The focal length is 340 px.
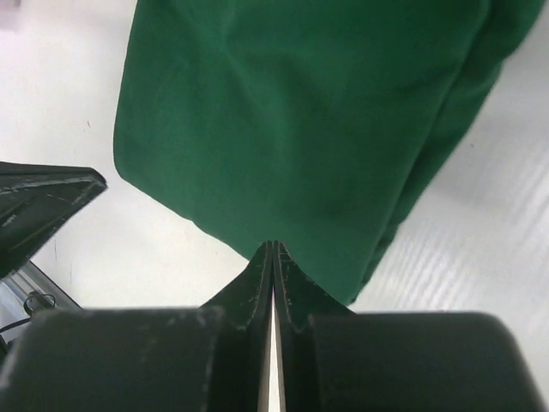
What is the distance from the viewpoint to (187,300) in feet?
1.113

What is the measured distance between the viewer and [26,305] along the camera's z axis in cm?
52.5

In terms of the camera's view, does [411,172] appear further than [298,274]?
Yes

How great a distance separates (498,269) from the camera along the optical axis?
0.618 ft

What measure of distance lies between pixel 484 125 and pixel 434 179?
3.7 centimetres

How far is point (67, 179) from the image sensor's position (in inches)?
7.56

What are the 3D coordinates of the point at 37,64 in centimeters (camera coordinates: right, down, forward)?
(-27.6, -16.3, 39.0)

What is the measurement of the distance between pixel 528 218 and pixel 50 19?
461 mm

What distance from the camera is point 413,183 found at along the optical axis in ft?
0.647

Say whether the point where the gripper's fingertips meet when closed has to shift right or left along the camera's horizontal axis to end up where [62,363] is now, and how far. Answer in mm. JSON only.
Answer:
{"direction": "left", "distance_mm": 19}

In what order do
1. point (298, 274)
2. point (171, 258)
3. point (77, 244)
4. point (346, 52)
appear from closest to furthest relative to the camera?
point (298, 274) < point (346, 52) < point (171, 258) < point (77, 244)

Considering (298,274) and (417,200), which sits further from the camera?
(417,200)

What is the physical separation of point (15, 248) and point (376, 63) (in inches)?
8.80

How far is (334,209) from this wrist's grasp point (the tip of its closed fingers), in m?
0.071

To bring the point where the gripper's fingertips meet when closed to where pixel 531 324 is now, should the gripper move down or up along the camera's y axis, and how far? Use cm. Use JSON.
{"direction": "down", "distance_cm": 4.8}

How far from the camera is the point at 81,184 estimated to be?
0.657 ft

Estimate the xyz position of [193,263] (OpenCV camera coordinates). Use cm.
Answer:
(-7.9, 5.4, 32.3)

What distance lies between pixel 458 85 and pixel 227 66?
5.46 inches

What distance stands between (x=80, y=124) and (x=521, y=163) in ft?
1.313

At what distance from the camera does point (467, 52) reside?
0.545 ft

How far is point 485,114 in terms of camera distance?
17.8 centimetres

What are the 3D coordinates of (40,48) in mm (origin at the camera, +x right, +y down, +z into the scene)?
(-264, -176, 378)

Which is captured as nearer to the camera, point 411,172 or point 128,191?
point 411,172

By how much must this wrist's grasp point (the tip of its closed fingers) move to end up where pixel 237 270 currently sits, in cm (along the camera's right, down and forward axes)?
(-3.3, 3.9, 14.6)

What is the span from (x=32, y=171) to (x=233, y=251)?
158 millimetres

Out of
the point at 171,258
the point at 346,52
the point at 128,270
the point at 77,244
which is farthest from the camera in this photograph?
the point at 77,244

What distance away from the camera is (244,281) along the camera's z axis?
9.8 cm
